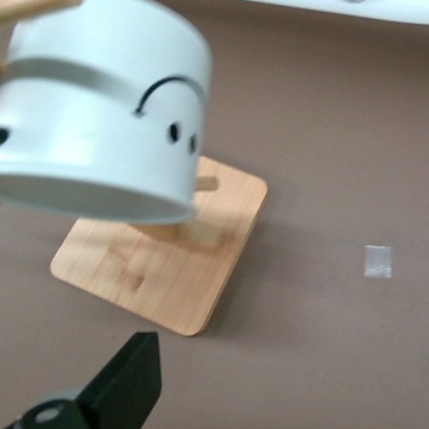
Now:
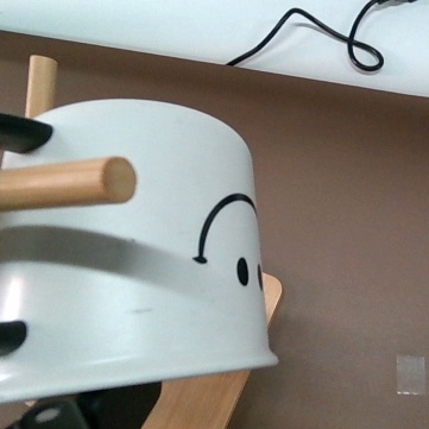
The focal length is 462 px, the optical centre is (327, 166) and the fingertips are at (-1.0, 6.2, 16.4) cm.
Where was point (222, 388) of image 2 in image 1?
[214, 268]
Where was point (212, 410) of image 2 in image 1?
[205, 284]
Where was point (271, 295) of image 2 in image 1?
[256, 192]
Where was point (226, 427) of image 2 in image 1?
[218, 299]
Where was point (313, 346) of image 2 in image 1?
[293, 237]
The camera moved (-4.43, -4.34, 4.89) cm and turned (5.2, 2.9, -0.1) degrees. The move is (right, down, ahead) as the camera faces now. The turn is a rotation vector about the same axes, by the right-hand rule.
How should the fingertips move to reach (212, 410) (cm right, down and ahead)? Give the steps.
Match in image 1: (205, 284)
Lens distortion: small
Without the rotation = (205, 284) rotated by (-5.2, -2.9, 0.1) degrees = (176, 332)
Disparity in y = 332 - 410 = -78 px
Pixels from centre = 332 - 166 = 166 px
Depth = (focal length * move down - pixels from centre * move ahead) / disparity = (462 * (-4.34) - 166 * 4.89) / (-78) = (-2005.08 - 811.74) / (-78) = -2816.82 / (-78) = 36.1 cm
Right of the camera ~ -9.1 cm
Down from the camera ~ 19.2 cm
From the fingertips = (right, down, depth) - fingertips = (-9.1, 19.2, 36.1) - (-1.0, 6.2, 16.4) = (-8.1, 13.0, 19.7) cm
Would the fingertips close on that exact spot? no
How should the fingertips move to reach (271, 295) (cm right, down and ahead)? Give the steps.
Match in image 1: (256, 192)
Lens distortion: small
Without the rotation = (256, 192) rotated by (-5.2, -2.9, 0.1) degrees = (231, 235)
Disparity in y = 235 - 295 = -60 px
Pixels from centre = 235 - 166 = 69 px
Depth = (focal length * move down - pixels from centre * move ahead) / disparity = (462 * (-4.34) - 69 * 4.89) / (-60) = (-2005.08 - 337.41) / (-60) = -2342.49 / (-60) = 39.0 cm
Right of the camera = (x - centre x) * depth / focal length = (271 - 327) * 39.0 / 462 = -4.7 cm
Down from the camera = (y - centre y) * depth / focal length = (295 - 166) * 39.0 / 462 = 10.9 cm
From the fingertips = (right, down, depth) - fingertips = (-4.7, 10.9, 39.0) - (-1.0, 6.2, 16.4) = (-3.7, 4.7, 22.6) cm
Would the fingertips close on that exact spot? no
